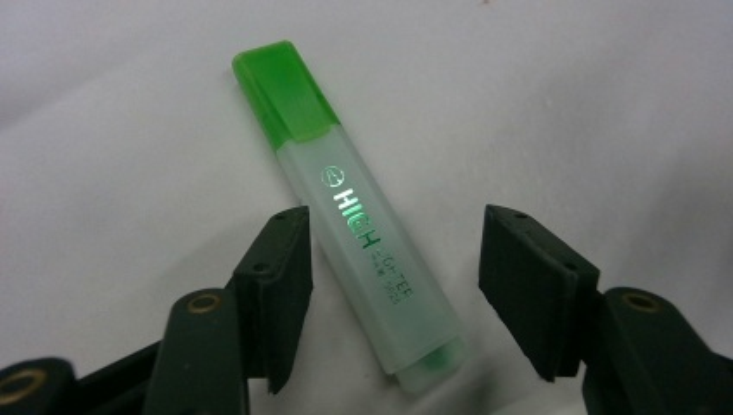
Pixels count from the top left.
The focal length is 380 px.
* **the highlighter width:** 2 centimetres
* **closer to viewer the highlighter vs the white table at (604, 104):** The highlighter
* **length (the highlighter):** 12 centimetres
